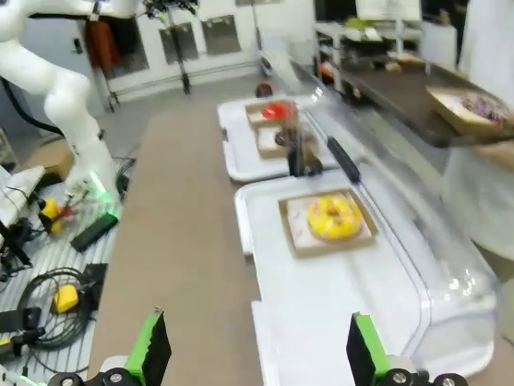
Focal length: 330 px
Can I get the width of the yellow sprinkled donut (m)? 0.090 meters
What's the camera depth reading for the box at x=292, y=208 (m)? 0.601 meters
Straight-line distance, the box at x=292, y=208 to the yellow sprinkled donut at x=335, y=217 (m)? 0.093 meters
